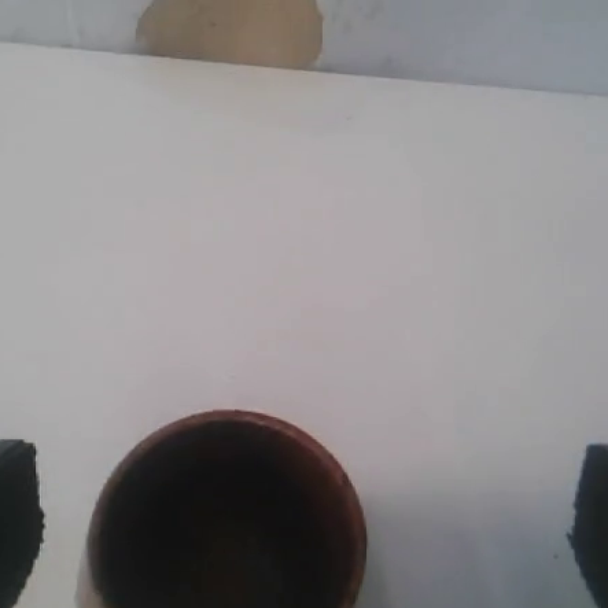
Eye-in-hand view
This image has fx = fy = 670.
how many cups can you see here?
there's just one cup.
how much further does the gripper need to advance to be level with the point at pixel <224, 551>
Around 8.2cm
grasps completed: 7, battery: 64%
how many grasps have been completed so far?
7 grasps have been completed.
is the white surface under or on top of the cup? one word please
under
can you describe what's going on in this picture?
a round cup with a dark reddish-brown inside sits on a plain white surface, seen from above. dark gripper fingers poke in at the left and right edges. past the far edge of the surface there's a pale grey area with a tan patch.
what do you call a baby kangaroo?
a joey
